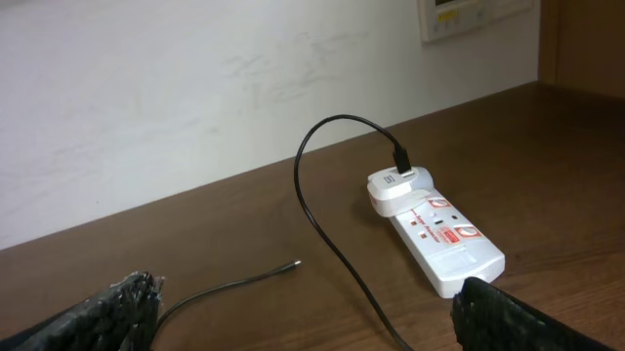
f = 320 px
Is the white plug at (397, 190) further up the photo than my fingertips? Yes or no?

yes

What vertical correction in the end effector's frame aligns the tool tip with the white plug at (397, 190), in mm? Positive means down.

88

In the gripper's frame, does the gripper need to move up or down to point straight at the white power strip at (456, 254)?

down

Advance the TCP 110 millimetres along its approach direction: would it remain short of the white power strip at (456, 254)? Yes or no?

yes

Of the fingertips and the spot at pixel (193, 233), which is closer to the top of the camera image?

the spot at pixel (193, 233)

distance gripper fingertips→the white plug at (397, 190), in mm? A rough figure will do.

269

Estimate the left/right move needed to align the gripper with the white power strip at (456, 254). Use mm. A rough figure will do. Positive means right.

132

